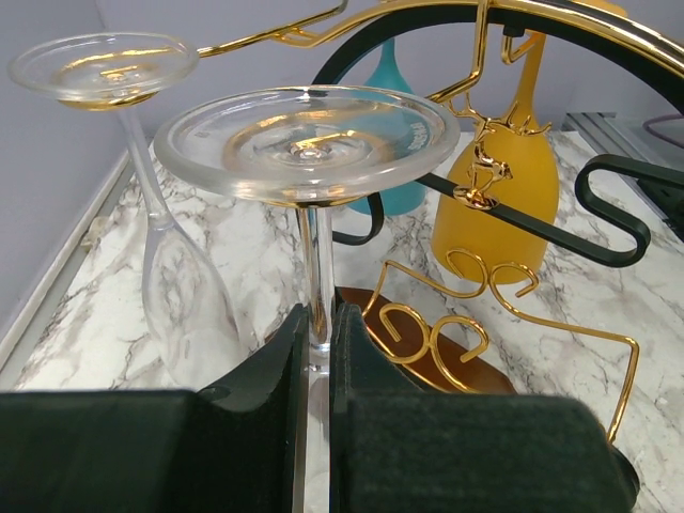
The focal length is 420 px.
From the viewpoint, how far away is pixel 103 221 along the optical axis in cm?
51.7

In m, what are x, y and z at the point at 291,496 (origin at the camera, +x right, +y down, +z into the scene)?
(-0.009, 0.039, 0.069)

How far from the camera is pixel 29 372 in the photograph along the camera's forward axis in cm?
36.2

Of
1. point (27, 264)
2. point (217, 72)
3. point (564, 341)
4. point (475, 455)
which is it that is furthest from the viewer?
point (217, 72)

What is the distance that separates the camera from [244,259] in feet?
1.538

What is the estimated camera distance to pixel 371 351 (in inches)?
3.90

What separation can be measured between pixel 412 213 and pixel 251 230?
0.660 ft

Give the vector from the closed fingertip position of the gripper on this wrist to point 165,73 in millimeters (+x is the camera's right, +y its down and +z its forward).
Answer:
(-61, -90, 8)

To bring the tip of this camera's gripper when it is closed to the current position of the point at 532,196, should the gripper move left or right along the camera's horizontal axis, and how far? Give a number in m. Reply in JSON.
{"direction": "right", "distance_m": 0.104}

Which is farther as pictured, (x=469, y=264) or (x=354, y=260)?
(x=354, y=260)

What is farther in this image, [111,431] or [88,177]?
[88,177]

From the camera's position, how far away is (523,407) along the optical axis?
0.033 metres

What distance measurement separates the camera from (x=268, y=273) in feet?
1.488

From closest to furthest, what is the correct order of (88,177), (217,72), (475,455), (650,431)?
(475,455)
(650,431)
(88,177)
(217,72)

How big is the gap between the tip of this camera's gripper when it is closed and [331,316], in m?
0.020

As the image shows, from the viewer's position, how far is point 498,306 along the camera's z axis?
42.3 cm

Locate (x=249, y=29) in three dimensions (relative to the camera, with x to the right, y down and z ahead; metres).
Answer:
(-0.143, -0.345, 0.617)

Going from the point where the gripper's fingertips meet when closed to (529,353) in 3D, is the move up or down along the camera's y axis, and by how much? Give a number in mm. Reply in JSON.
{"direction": "down", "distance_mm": 65}

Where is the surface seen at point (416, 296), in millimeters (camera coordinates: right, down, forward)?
(72, 35, 432)

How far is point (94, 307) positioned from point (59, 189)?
172 millimetres

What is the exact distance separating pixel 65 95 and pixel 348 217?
0.390 meters

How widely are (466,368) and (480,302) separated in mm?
90

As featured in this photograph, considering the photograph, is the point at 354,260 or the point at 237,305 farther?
the point at 354,260

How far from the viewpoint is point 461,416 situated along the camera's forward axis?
1.28 inches

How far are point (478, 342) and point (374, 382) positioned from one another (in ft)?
1.102

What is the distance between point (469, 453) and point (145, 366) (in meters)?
0.392

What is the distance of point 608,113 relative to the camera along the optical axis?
2.423 feet
